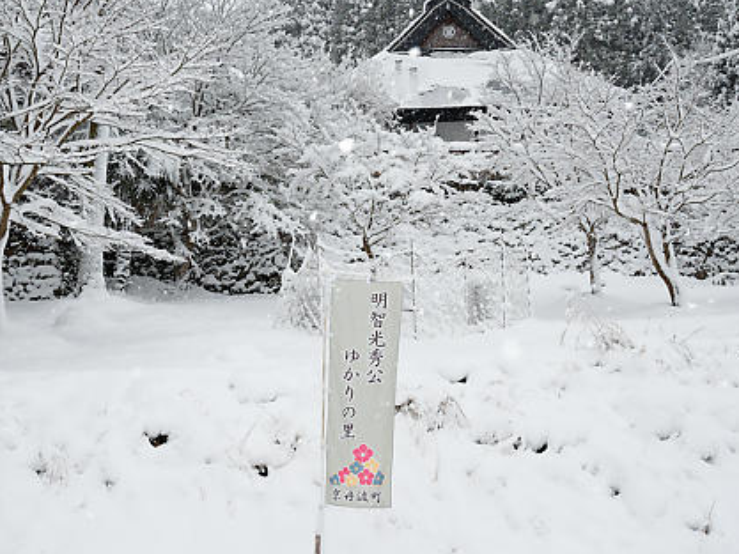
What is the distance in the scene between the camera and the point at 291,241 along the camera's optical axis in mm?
16015

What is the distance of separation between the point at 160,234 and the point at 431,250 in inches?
278

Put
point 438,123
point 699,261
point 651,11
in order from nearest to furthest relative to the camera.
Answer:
point 699,261, point 438,123, point 651,11

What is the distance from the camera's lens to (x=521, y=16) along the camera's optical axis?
3877 centimetres

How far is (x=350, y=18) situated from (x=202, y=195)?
30990 millimetres

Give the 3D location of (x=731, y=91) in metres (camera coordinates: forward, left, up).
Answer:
(27.96, -14.76, 7.64)

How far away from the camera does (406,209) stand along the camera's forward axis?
688 inches

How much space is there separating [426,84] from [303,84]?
1025 centimetres

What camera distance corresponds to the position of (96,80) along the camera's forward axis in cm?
887

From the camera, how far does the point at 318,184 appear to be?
55.2 ft

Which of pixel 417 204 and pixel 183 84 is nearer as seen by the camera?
pixel 183 84

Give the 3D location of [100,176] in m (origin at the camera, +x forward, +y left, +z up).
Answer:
(12.06, 4.84, 1.82)

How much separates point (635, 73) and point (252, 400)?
31.9 meters

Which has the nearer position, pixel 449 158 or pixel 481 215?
pixel 449 158

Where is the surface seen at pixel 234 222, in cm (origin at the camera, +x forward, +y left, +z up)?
(1626, 324, 133)

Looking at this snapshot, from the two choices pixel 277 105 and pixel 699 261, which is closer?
pixel 277 105

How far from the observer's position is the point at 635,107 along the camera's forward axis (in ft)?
43.3

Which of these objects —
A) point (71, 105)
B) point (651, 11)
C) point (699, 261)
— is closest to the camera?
point (71, 105)

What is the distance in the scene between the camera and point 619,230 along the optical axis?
1540 centimetres

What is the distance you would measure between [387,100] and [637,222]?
11.2 m

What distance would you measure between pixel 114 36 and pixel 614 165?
848cm

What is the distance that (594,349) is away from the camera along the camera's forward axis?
26.2ft

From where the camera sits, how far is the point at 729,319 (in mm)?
10527
